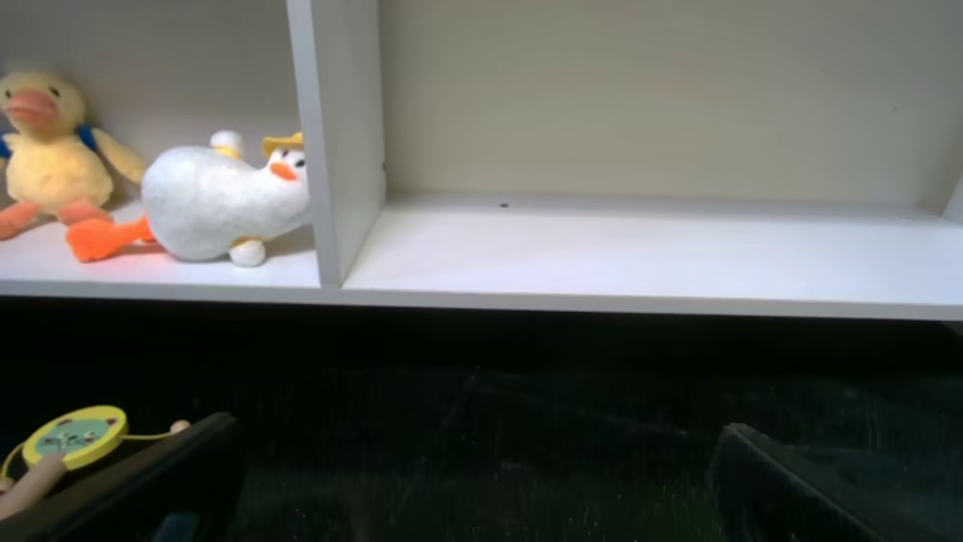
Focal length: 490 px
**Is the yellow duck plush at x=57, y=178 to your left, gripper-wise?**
yes

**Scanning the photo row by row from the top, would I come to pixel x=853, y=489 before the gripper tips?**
No.

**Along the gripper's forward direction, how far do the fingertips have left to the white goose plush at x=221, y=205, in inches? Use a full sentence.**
Ignoring sideways offset, the white goose plush at x=221, y=205 is ahead of the fingertips along the gripper's pointing direction by 8.9 in.

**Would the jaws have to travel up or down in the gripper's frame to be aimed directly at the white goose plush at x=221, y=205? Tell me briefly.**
It's down in the gripper's frame.

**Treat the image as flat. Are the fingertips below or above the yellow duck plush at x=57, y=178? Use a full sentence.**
In the image, the fingertips are below the yellow duck plush at x=57, y=178.

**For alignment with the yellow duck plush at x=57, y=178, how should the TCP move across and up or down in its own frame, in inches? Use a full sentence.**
Move the gripper 12.8 in to the left and 1.4 in down.

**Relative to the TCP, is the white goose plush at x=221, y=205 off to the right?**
no

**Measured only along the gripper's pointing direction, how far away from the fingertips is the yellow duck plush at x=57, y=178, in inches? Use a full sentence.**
Projected onto the approach axis, the distance from the fingertips to the yellow duck plush at x=57, y=178 comes to 11.1 in.

